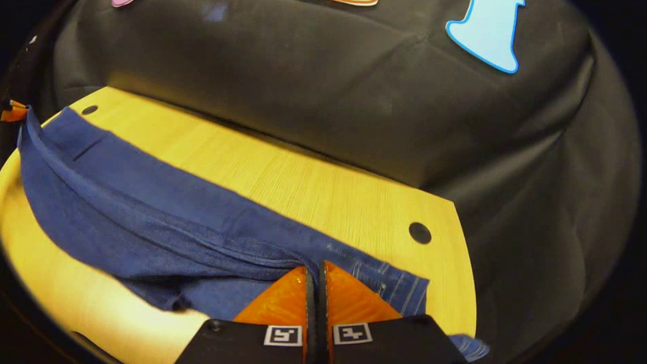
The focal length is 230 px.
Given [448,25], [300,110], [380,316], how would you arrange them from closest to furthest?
[380,316] → [448,25] → [300,110]

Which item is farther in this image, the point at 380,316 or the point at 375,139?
the point at 375,139

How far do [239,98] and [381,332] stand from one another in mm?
424

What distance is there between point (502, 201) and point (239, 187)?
2.212 ft

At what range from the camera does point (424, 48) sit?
258mm

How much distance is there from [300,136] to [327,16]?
261 millimetres

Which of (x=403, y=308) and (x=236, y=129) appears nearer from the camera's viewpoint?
(x=403, y=308)

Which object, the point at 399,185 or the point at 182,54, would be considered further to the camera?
the point at 399,185

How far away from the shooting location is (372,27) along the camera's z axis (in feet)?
0.808

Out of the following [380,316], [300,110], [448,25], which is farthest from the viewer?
[300,110]

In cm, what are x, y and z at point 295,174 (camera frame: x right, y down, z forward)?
(-5.1, -1.5, 40.2)

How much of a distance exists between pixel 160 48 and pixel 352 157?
489 mm

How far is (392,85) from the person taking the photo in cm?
31.5

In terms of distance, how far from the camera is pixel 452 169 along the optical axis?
0.435 meters

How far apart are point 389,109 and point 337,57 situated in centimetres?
13.3

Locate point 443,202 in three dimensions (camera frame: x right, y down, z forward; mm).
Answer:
(298, 62, 487)

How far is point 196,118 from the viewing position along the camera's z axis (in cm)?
42.3

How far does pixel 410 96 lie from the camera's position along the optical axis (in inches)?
12.78

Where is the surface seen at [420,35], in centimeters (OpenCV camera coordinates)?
(15.4, -25.3, 24.1)

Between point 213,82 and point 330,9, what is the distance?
0.257m

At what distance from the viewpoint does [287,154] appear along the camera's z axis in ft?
1.427

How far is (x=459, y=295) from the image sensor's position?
11.17 inches

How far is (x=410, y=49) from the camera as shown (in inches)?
10.36
